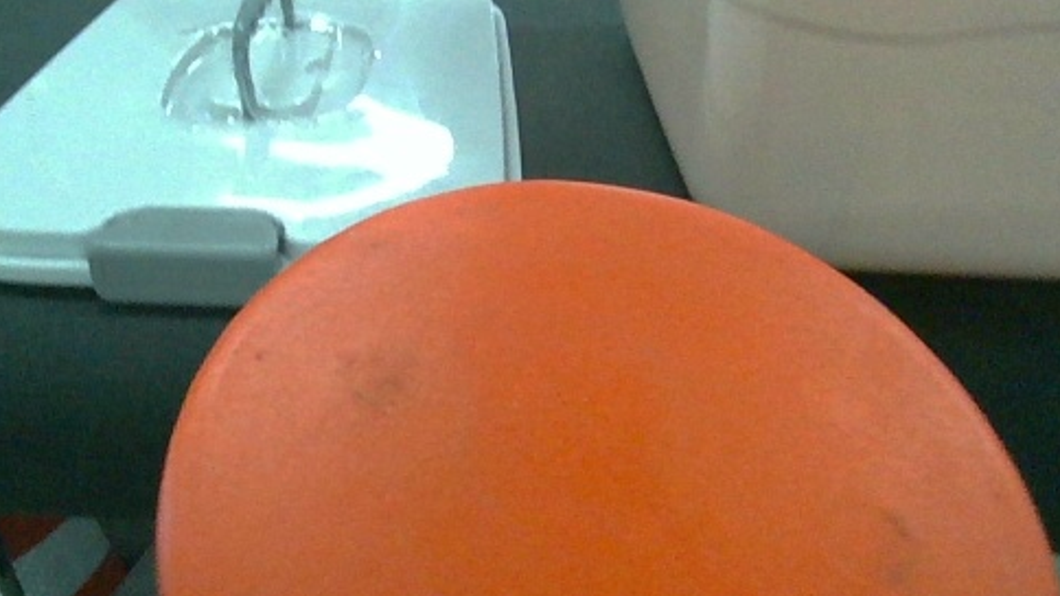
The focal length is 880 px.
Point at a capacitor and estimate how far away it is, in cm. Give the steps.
Location: (605, 470)
Opposite edges: (167, 457), (1010, 457)
Size in pixels = 1010 − 167 = 843 px
Actual size ≈ 6.6 cm
Distance from the camera = focal length × actual size / size in pixels = 880 × 6.6 / 843 = 6.9 cm
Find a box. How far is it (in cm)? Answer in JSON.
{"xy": [868, 14], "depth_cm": 24.6}
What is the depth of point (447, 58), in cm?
46.3
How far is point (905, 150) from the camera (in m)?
0.271
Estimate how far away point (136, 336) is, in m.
0.300
